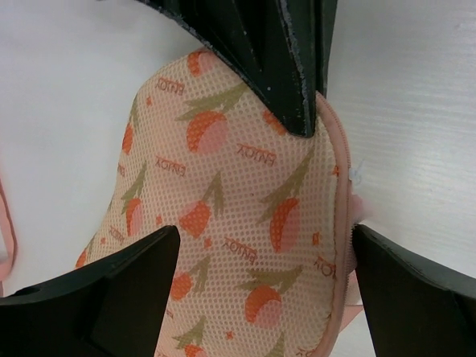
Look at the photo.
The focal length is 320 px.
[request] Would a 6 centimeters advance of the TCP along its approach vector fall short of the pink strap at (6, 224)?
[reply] yes
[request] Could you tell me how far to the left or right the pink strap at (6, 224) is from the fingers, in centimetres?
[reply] Something like 26.0 centimeters left.
